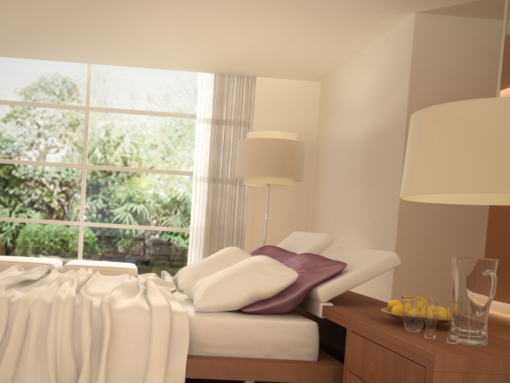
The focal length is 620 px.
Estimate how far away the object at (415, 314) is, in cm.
258.0
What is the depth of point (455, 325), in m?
2.31
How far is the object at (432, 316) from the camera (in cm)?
242.5
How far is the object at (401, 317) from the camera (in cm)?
281.0
